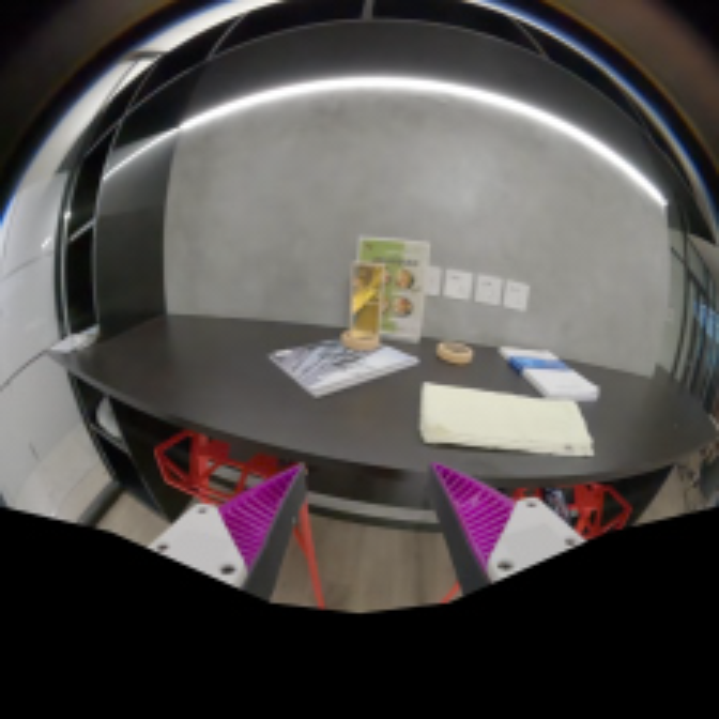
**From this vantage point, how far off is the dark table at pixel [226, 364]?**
Close to 0.636 meters.

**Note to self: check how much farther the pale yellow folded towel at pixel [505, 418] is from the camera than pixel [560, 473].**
About 0.121 meters further away.

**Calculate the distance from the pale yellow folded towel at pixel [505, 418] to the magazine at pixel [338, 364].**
Approximately 0.384 meters.

